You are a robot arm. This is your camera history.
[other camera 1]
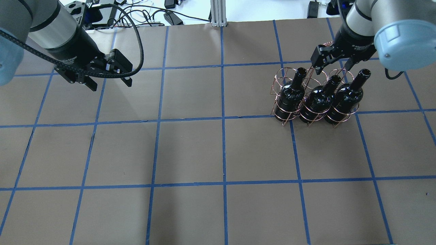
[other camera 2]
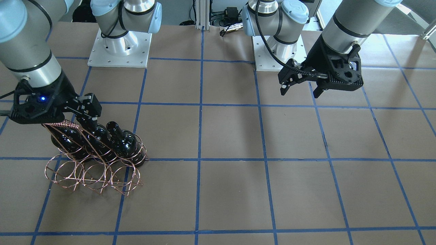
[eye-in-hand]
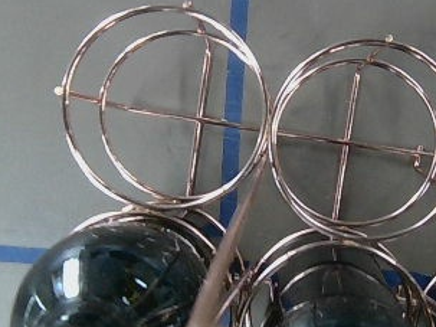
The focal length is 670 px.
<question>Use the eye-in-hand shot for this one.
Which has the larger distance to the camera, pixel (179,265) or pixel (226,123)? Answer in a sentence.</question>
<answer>Pixel (226,123), it's more distant.</answer>
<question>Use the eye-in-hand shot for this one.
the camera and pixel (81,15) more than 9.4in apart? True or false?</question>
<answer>true</answer>
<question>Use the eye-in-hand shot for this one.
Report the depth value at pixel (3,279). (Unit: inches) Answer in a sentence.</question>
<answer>The camera is 16.4in from pixel (3,279).</answer>
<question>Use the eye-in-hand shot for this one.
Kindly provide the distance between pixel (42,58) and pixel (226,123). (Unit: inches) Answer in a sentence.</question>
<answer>My estimate is 4.5in.</answer>
